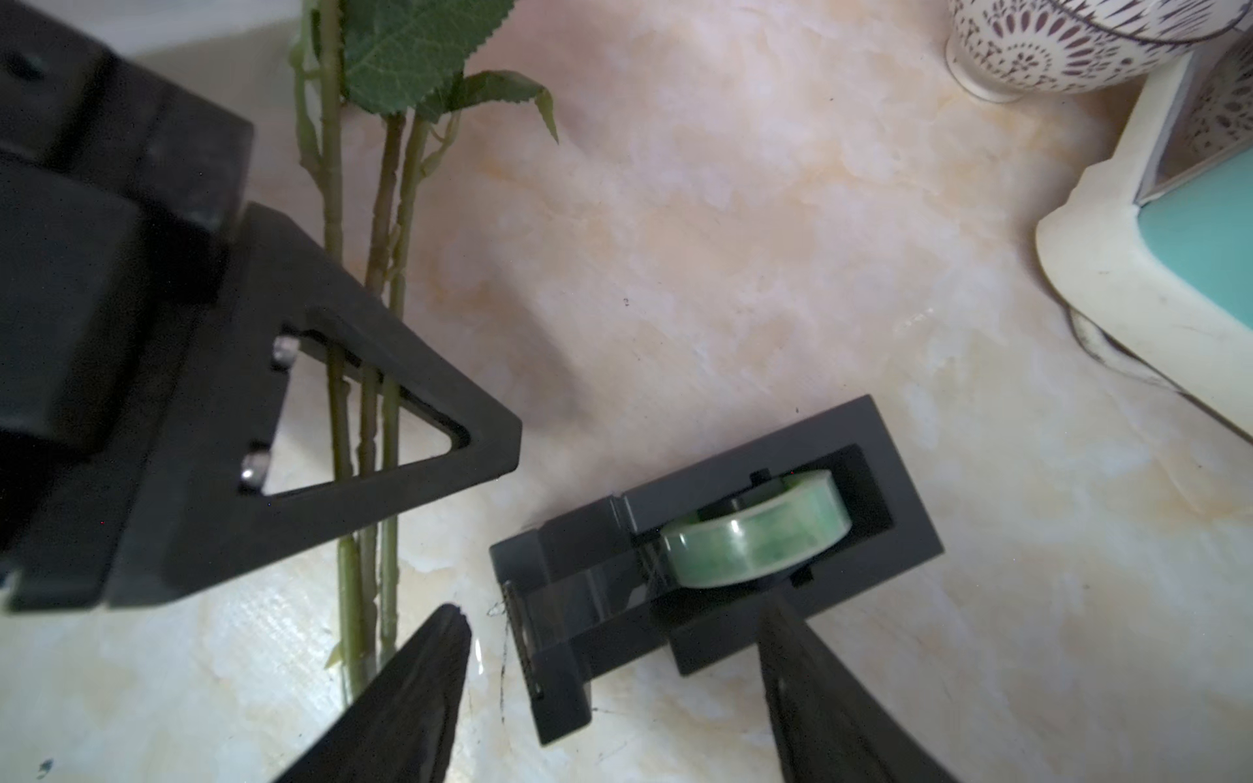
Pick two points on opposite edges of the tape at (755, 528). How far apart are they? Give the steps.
Actual size ≈ 4.6 cm
Edge pixels: (671, 568), (841, 499)
Size in pixels = √((841 − 671)² + (568 − 499)²) = 183 px
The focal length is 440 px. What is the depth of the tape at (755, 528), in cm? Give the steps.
Distance = focal length × actual size / size in pixels = 440 × 4.6 / 183 = 11.1 cm
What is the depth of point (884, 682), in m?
0.160
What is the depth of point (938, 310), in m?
0.200
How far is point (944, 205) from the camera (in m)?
0.213
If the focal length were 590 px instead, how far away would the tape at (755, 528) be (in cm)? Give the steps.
Distance = focal length × actual size / size in pixels = 590 × 4.6 / 183 = 14.8 cm
